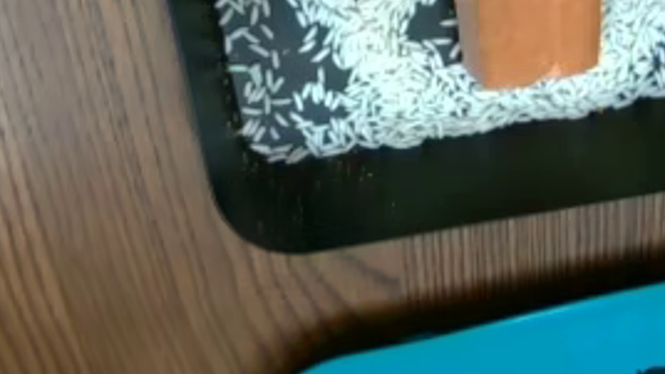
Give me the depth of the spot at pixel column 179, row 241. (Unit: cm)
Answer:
It's 27.9 cm away.
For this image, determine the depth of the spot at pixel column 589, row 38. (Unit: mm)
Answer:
Maybe 237 mm.
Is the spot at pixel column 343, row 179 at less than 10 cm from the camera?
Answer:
No.
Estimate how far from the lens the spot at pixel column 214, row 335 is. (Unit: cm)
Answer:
The camera is 30.0 cm from the spot at pixel column 214, row 335.
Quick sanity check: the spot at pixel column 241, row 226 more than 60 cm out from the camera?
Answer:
No.
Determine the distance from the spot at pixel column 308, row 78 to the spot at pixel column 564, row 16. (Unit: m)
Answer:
Around 0.077 m, point to point.
